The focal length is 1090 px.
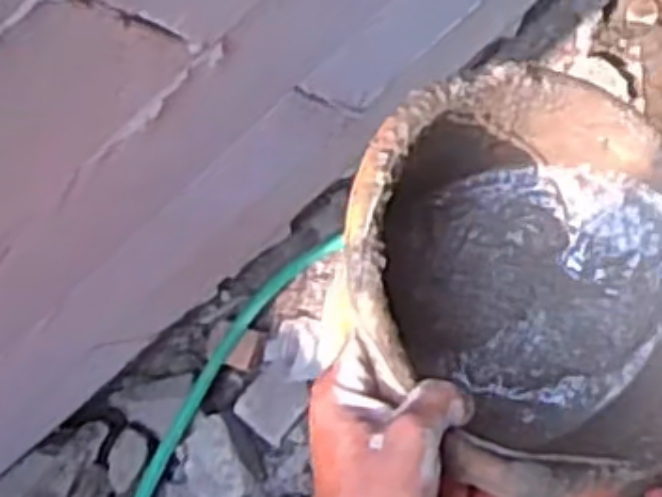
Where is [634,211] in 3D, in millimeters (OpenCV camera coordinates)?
(195, -23, 687)

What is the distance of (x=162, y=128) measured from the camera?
0.77 meters

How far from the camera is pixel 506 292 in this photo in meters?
0.70

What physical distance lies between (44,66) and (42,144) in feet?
0.28

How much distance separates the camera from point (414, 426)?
1.641 feet

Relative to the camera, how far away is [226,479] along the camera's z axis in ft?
4.99

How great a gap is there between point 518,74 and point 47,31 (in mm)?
258

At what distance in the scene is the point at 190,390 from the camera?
152.3 cm

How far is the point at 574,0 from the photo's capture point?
4.492 ft

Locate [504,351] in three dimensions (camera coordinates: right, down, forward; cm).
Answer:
(11.1, 6.5, 68.9)

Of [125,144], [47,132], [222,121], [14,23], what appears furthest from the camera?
[222,121]

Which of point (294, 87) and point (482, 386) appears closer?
point (482, 386)

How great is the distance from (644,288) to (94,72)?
14.05 inches

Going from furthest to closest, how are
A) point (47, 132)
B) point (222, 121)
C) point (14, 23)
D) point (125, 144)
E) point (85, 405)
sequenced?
point (85, 405)
point (222, 121)
point (125, 144)
point (47, 132)
point (14, 23)

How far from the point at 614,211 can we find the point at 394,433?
10.50 inches

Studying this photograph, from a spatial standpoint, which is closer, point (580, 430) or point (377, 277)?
point (377, 277)

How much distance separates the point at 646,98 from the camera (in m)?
1.38

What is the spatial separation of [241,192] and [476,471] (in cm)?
57.7

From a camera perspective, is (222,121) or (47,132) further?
(222,121)

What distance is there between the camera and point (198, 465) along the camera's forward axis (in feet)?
5.02

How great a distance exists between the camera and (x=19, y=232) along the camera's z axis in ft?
2.45

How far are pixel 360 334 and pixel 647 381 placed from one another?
225 mm

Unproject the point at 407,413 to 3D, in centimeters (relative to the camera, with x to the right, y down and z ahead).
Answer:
(3.6, 7.7, 50.8)
